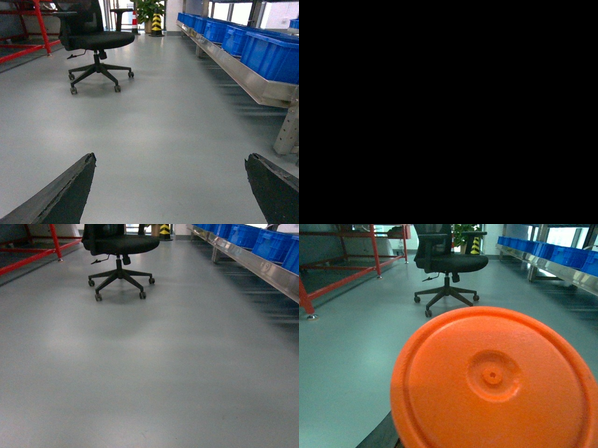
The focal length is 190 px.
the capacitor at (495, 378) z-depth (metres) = 0.074
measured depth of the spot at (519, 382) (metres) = 0.075
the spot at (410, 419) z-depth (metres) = 0.071
